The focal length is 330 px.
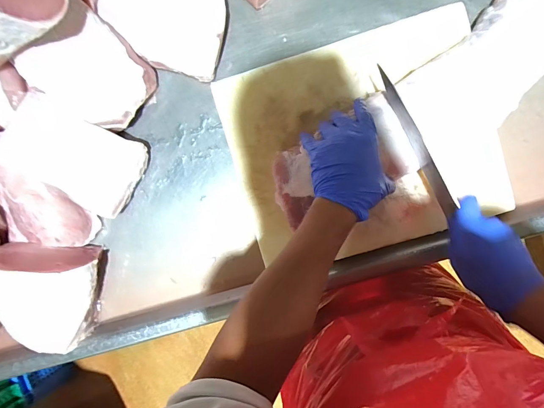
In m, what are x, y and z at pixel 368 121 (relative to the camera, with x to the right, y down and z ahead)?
(0.122, -0.103, 0.410)

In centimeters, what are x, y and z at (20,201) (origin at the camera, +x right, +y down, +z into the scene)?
(-35.6, -0.2, 50.5)

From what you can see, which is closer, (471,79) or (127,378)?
(471,79)

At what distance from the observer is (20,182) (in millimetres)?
501

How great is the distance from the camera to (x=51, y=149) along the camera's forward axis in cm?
49.8

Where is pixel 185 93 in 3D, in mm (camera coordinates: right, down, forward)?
(-134, -172, 543)

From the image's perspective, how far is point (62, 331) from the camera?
52.0cm

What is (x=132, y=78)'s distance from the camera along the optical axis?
50.5cm

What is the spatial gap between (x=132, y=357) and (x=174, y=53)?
53.78 inches

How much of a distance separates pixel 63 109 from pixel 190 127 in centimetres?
16.8

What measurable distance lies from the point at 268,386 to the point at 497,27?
0.524 metres

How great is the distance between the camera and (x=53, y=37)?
459 mm

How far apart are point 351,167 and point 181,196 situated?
29.0 centimetres

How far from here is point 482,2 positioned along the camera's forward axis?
18.76 inches

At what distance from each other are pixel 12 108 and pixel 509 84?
2.283 ft

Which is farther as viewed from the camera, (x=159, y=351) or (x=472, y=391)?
(x=159, y=351)

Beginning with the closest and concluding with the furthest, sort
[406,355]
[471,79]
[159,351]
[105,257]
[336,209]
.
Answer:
[406,355], [336,209], [471,79], [105,257], [159,351]

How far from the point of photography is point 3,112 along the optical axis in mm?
507

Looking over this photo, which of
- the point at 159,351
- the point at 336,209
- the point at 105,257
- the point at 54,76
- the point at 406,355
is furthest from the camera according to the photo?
the point at 159,351

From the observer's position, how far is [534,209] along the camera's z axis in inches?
17.65

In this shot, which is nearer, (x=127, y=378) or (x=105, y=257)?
(x=105, y=257)

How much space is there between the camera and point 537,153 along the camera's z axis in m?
0.457

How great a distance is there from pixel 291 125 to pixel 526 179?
1.162 feet
